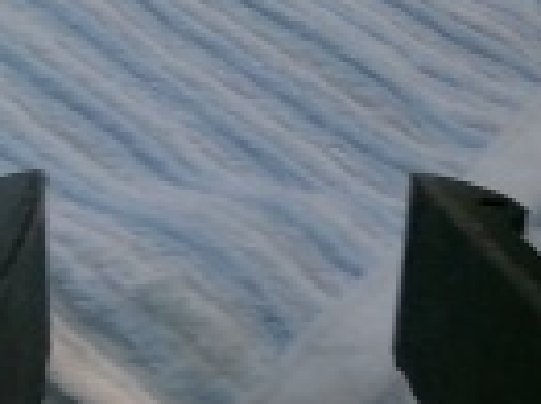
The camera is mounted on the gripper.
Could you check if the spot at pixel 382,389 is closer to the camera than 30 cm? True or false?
True
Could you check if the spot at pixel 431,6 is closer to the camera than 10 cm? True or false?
False
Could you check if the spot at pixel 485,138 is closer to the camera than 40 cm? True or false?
True
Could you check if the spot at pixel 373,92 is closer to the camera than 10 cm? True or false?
False
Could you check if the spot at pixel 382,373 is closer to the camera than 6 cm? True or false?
False
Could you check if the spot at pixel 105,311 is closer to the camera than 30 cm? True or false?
True
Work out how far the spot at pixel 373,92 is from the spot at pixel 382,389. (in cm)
8.0
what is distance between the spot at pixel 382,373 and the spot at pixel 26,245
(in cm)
7.8
